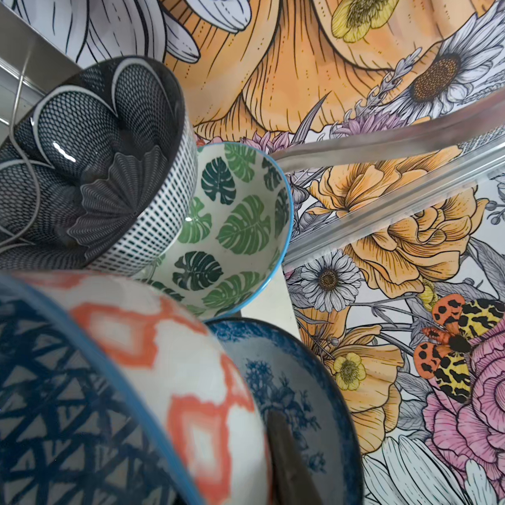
[request] Is the green-leaf bowl located at <221, 260> misaligned with the gripper by more than 3 centimetres, going by the line the gripper points along?
[reply] no
[request] left or right: which way does the green-leaf bowl located at <221, 260> go to reach the black-white leaf bowl located at <106, 139>?
[reply] left
[request] To come in line with the gripper, should the blue floral bowl located at <288, 381> be moved right or left in this photo?
[reply] left
[request] vertically in the picture, does the black-white leaf bowl located at <106, 139> go down or up to reach the green-leaf bowl located at <221, 260>?
[reply] down
[request] The black-white leaf bowl located at <106, 139> is the goal: which vertical direction on screen gets the blue floral bowl located at <288, 381> there?
[reply] up
